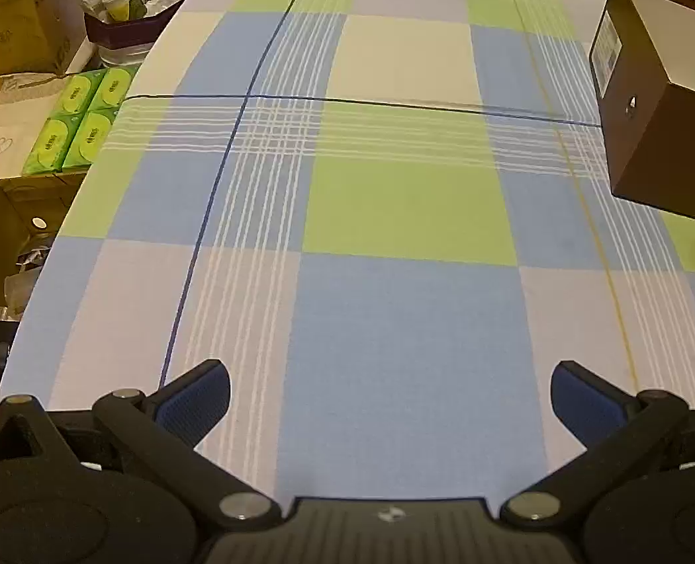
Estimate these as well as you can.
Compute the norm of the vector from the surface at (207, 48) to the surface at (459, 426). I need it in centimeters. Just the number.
44.6
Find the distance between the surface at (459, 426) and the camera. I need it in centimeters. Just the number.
26.6
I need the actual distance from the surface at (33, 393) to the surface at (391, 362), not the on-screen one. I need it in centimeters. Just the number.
23.1
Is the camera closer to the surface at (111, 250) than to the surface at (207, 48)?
Yes
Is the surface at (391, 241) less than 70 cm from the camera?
Yes
